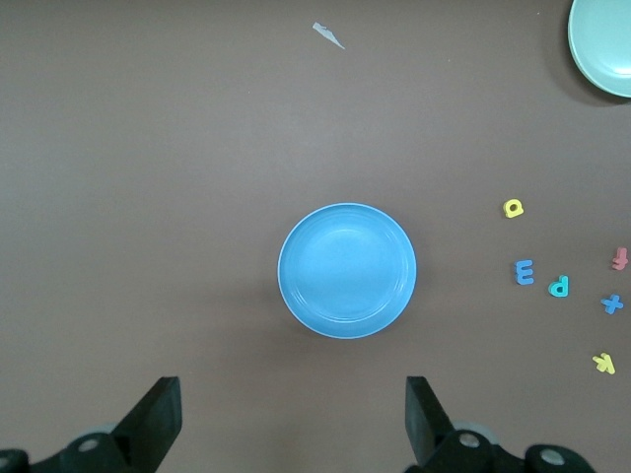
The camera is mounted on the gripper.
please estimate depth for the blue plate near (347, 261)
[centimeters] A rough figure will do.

approximately 56 centimeters

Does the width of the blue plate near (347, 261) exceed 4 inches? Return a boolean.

true

